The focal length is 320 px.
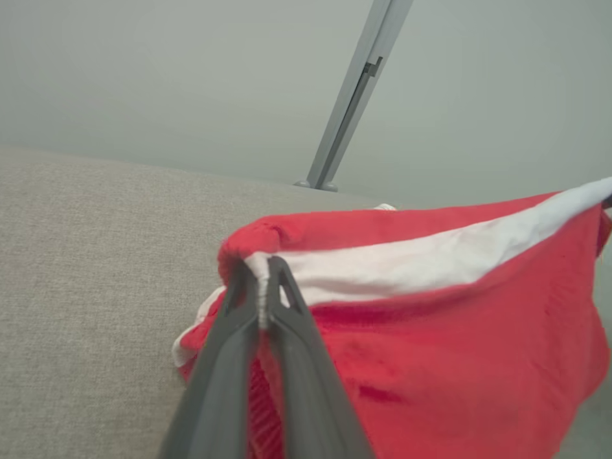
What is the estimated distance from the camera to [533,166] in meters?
0.868

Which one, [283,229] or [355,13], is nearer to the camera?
[283,229]

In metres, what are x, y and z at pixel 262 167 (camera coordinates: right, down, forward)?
(-0.091, -0.129, 0.668)

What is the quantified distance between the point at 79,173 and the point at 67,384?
21.4 centimetres

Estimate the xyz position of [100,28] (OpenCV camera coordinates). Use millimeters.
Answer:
(-306, -304, 449)

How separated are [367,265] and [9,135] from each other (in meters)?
0.663

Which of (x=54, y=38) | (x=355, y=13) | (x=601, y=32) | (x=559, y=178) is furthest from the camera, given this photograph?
(x=559, y=178)

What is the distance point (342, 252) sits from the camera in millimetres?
132

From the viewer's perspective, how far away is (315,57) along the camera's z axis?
22.37 inches

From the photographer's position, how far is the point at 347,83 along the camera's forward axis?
61.7 centimetres

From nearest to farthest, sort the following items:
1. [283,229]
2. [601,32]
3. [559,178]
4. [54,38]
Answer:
[283,229], [54,38], [601,32], [559,178]

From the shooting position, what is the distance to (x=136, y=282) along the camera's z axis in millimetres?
185

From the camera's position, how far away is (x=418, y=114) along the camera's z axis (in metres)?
0.700

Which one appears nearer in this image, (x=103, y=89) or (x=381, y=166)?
(x=103, y=89)

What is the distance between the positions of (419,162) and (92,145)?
68.8 centimetres

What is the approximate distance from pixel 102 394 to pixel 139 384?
0.054ft

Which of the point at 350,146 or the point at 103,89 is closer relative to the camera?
the point at 103,89

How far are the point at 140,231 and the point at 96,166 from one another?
0.406 feet

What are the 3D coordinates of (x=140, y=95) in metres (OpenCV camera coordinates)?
(-0.280, -0.229, 0.519)

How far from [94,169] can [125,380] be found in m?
0.230

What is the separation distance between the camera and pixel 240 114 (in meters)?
0.589

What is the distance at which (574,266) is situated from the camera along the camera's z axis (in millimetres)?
227

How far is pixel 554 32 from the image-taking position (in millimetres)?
658
